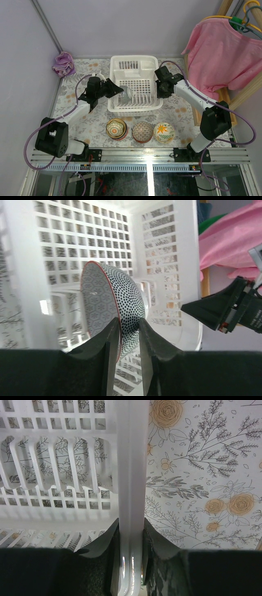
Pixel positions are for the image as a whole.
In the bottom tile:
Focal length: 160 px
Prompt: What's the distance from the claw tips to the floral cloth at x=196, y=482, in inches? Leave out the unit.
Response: 5.6

